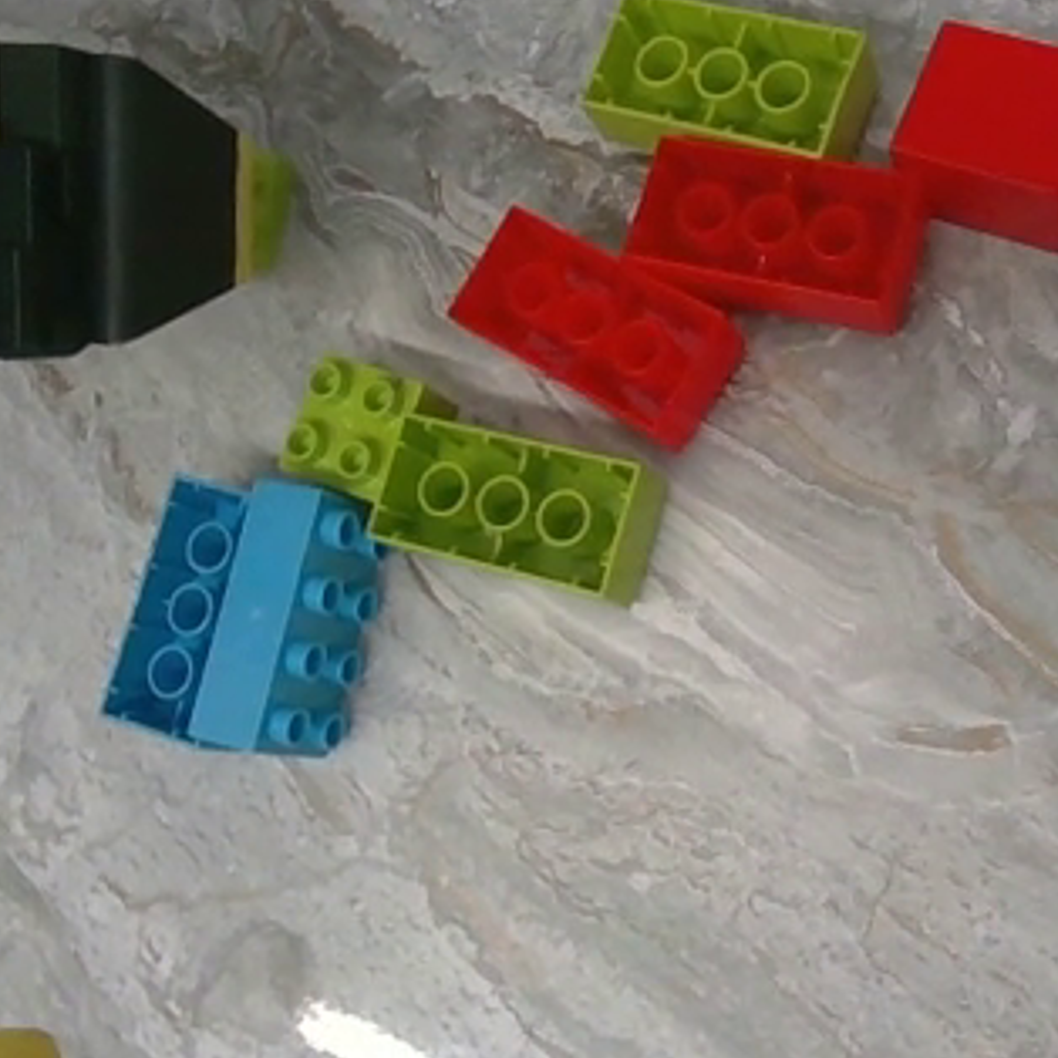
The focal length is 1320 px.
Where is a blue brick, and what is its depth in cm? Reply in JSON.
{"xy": [284, 665], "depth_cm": 30.6}
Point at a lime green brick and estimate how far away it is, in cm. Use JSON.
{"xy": [689, 65], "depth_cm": 31.3}
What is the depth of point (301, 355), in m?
0.355
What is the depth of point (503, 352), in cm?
33.7
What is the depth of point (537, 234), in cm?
31.5
